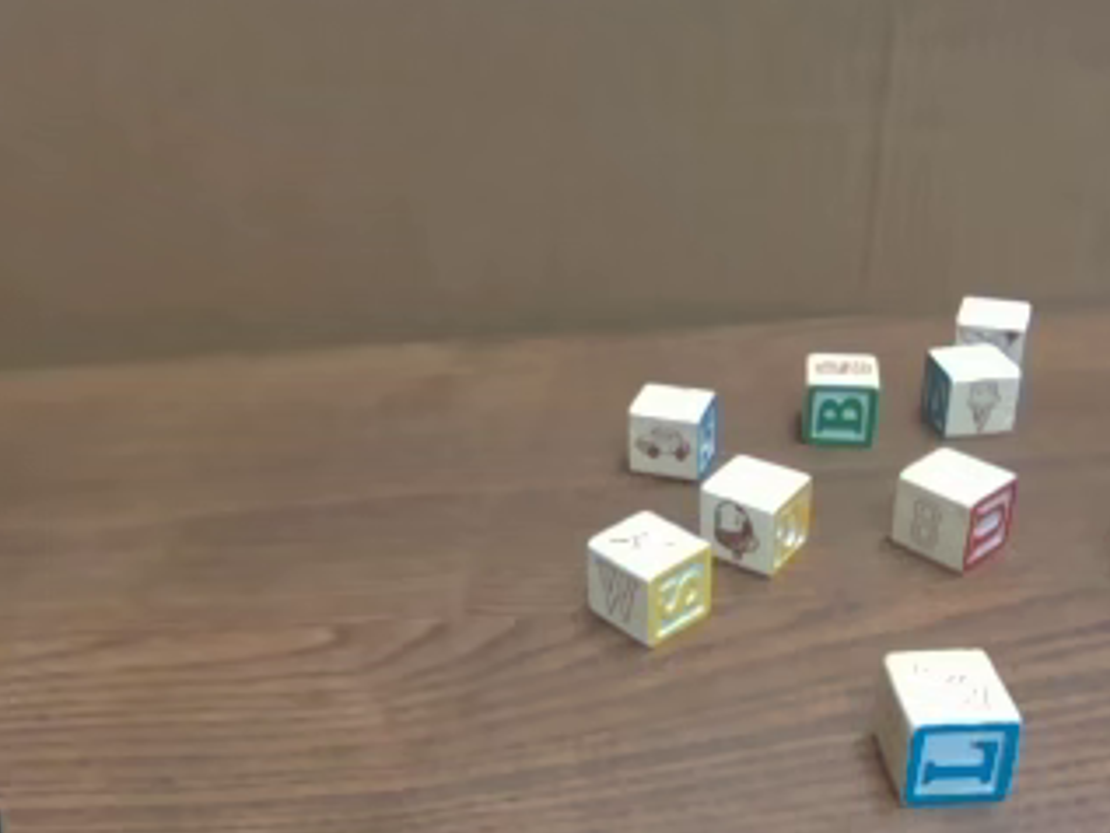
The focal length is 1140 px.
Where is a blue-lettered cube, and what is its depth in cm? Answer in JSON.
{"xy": [947, 729], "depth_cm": 30.4}
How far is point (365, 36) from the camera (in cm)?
57.7
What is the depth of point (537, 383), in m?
0.574
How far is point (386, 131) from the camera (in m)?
0.600
